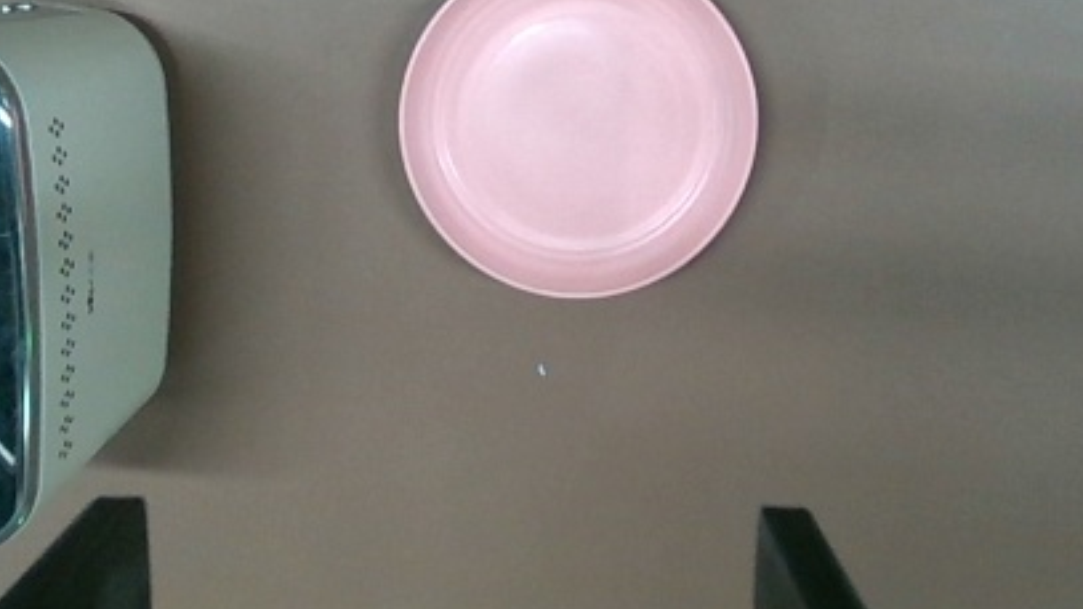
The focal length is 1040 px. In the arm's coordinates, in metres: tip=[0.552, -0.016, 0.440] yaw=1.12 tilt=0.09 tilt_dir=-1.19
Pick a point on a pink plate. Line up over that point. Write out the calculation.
Pink plate: pixel (576, 123)
Going straight down, the gripper lands at: (549, 161)
Gap right in the image ~ 0.015 m
Gap up in the image ~ 0.022 m
Image right, in the arm's axes = (cos(yaw), sin(yaw)) = (cos(1.12), sin(1.12)) = (0.436, 0.900)
Image up, in the arm's axes = (-sin(yaw), cos(yaw)) = (-0.900, 0.436)
Move = gap right * image right + gap up * image up = 0.015 * (0.436, 0.900) + 0.022 * (-0.900, 0.436) = (-0.013, 0.023) m
Target = tip + move = (0.552, -0.016) + (-0.013, 0.023) = (0.539, 0.007) m
Length of the move = sqrt((-0.013)**2 + 0.023**2) = 0.026 m
Lined up before the move (within 0.02 m)? 0.026 >= 0.02, so no
